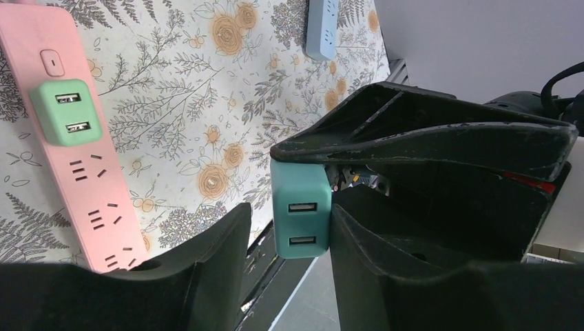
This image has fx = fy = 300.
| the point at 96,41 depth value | 0.250 metres. |
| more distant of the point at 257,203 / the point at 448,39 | The point at 448,39. |
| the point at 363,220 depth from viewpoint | 0.172 metres. |
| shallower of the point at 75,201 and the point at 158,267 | The point at 158,267. |
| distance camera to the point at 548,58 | 0.550 metres. |
